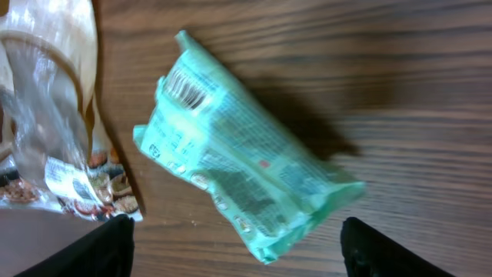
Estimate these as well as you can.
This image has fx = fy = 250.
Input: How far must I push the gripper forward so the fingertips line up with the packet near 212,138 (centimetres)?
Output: 5.2 cm
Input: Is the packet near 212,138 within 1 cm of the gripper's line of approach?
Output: No
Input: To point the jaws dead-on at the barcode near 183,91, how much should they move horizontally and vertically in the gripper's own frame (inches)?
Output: 1.3 in left, then 1.5 in up
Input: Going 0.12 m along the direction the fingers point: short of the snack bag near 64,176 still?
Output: No
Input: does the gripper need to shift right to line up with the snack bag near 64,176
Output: No
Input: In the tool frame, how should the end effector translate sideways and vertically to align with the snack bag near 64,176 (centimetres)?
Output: 14.4 cm left, then 3.9 cm down
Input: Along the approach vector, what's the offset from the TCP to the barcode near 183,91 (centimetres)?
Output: 6.3 cm
